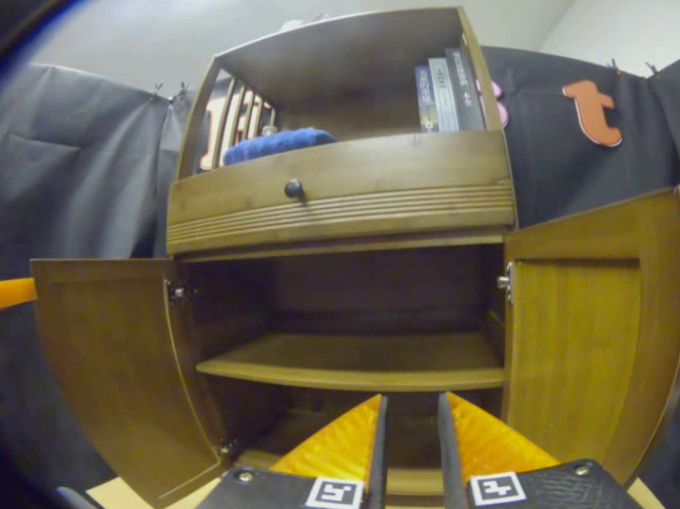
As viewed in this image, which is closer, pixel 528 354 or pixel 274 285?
pixel 528 354

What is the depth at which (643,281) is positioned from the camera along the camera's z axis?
0.302 feet

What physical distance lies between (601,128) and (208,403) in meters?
1.233

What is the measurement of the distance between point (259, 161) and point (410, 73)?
0.504 meters

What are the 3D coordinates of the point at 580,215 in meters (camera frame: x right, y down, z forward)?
(0.159, -0.034, 0.155)

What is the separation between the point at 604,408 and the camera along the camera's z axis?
0.111m

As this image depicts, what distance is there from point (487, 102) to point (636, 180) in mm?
626

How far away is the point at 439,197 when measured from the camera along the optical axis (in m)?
0.335

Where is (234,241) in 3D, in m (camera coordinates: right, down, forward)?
(-0.152, -0.022, 0.415)

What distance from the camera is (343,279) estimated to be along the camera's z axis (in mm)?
694

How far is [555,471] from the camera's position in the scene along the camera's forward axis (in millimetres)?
46

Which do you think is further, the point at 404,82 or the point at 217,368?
the point at 404,82

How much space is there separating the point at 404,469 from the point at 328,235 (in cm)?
51.6

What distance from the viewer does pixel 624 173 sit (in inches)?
20.91

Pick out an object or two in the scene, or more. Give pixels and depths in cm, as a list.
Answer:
- dark knob (293, 188): 37.7 cm
- inner shelf (358, 364): 47.3 cm

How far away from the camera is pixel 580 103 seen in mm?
575

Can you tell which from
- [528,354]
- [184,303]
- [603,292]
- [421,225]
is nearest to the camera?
[603,292]

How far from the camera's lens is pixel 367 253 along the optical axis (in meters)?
0.676
